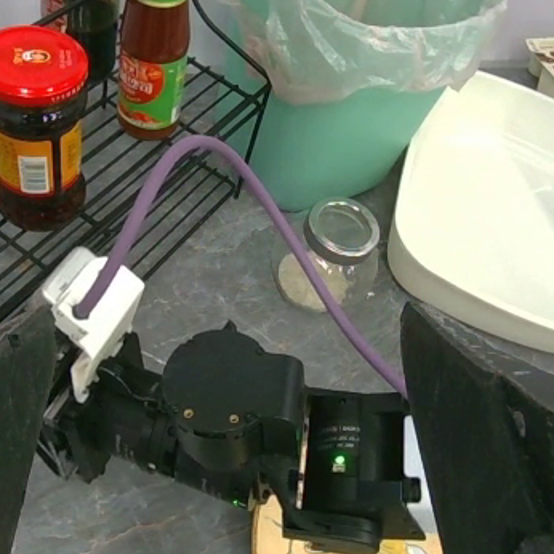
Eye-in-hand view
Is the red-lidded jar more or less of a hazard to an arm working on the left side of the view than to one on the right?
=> more
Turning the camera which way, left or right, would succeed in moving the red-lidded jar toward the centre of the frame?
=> left
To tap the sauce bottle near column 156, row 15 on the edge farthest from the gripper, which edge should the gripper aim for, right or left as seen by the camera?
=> left
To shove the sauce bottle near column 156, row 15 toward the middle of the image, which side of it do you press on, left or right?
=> left
